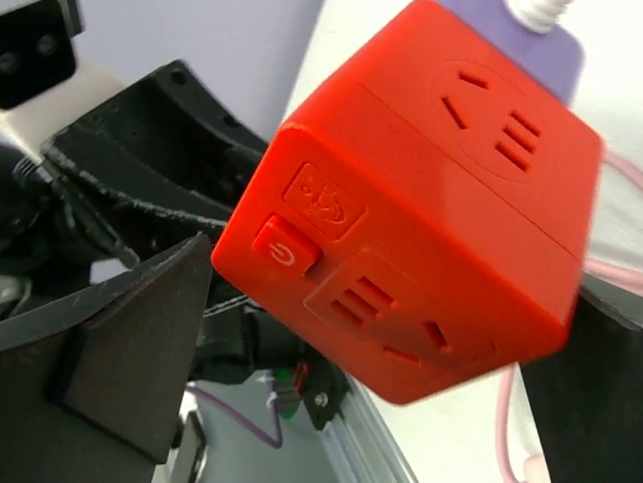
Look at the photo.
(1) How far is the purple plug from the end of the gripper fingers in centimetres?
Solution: around 7.4 centimetres
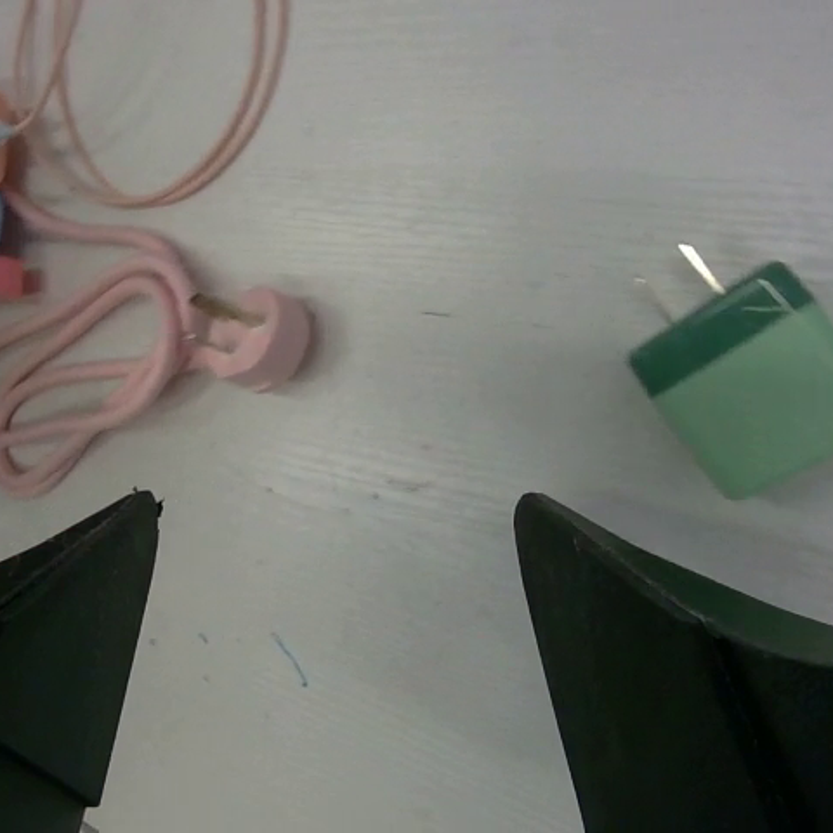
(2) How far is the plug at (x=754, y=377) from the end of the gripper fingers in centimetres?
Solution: around 10.1 centimetres
